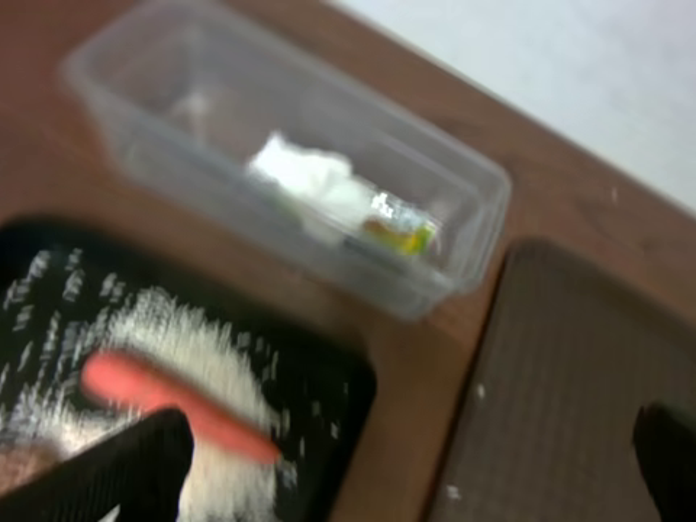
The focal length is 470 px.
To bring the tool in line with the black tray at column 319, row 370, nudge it left.
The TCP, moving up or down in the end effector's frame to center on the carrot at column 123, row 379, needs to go 125 mm down.
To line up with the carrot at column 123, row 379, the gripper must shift left.
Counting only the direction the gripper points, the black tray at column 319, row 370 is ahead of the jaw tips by 223 mm.
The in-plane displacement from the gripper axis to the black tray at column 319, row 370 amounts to 75 mm left and 167 mm down.
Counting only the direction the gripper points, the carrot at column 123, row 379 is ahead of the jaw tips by 162 mm.
